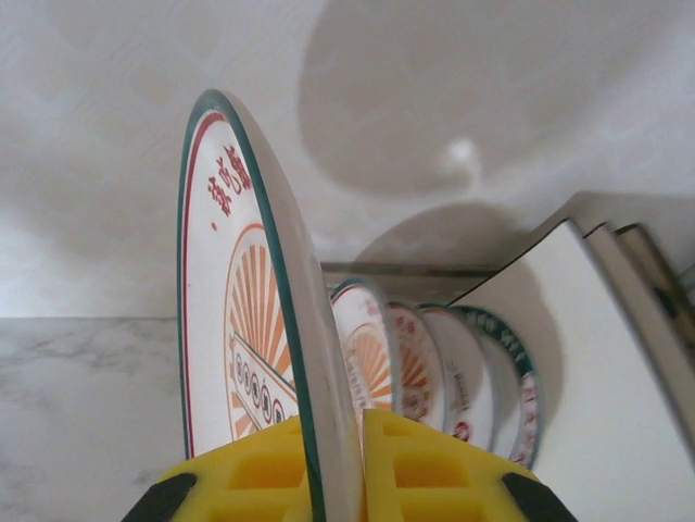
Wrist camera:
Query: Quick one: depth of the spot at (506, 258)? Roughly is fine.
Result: Its depth is about 43 centimetres.
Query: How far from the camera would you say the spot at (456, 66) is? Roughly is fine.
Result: Looks like 26 centimetres.
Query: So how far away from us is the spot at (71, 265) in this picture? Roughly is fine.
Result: 40 centimetres.
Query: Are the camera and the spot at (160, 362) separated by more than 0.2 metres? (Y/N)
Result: Y.
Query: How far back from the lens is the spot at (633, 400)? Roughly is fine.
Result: That's 28 centimetres.
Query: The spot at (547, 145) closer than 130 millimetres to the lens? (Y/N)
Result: N.
